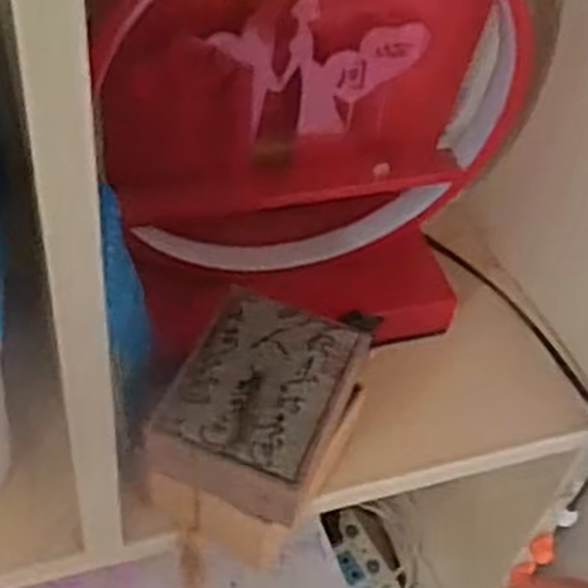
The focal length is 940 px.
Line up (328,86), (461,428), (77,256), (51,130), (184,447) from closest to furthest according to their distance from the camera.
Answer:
1. (51,130)
2. (77,256)
3. (184,447)
4. (328,86)
5. (461,428)

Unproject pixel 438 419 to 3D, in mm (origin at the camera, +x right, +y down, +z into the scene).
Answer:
(88, 76, 577)

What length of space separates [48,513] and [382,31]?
1.018ft

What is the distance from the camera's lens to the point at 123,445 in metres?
0.500

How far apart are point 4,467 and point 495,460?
0.280m

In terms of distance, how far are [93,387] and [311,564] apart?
0.337 m

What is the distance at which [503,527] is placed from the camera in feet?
2.665

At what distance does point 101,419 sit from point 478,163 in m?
0.275

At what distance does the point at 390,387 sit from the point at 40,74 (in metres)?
0.371

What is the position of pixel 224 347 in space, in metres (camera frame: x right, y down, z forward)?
(-0.035, 0.026, 0.467)

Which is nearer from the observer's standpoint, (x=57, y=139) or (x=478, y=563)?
(x=57, y=139)

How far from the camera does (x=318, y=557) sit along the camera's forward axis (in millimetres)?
668

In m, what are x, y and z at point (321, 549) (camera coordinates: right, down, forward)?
(0.019, 0.180, 0.670)

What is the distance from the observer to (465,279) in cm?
63.4

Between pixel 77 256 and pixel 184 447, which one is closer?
pixel 77 256

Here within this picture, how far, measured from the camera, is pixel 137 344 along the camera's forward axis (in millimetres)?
479

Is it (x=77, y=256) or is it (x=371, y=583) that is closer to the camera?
(x=77, y=256)

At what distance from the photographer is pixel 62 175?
0.970 feet

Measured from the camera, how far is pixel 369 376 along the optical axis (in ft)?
1.946

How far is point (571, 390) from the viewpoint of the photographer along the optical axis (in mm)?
581

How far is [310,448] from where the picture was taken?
1.442 feet

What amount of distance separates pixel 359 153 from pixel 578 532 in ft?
2.620

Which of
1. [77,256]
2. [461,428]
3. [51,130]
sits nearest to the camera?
[51,130]
